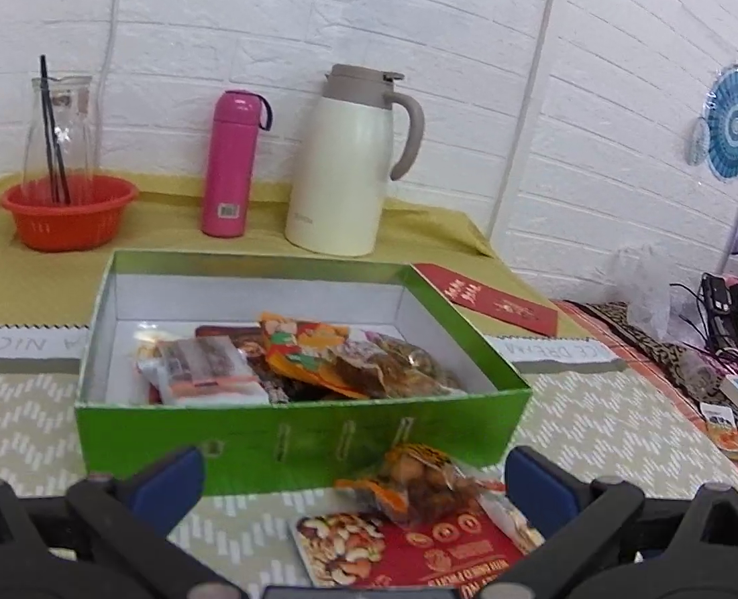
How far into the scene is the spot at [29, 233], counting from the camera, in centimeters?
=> 48 cm
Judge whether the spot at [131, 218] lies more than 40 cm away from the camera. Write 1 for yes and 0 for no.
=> 1
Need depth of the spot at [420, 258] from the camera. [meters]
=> 0.73 m
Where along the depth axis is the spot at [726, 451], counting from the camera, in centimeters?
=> 54 cm
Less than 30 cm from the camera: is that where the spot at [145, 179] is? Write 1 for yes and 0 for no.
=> 0
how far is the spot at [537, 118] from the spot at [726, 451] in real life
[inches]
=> 24 in
